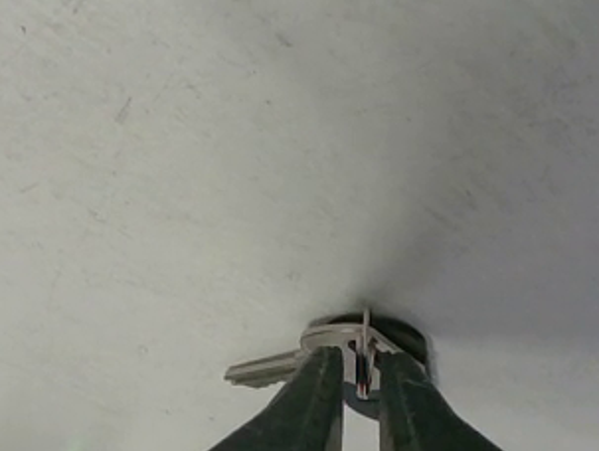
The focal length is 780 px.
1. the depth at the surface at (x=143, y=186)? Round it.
~5 inches
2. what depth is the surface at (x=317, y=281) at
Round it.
~6 inches
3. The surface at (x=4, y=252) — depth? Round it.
~7 inches
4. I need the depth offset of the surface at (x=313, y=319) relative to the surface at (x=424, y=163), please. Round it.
~2 inches
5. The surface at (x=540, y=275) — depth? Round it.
~5 inches
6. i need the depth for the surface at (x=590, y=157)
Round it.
~4 inches
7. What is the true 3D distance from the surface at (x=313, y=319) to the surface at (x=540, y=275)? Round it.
~2 inches
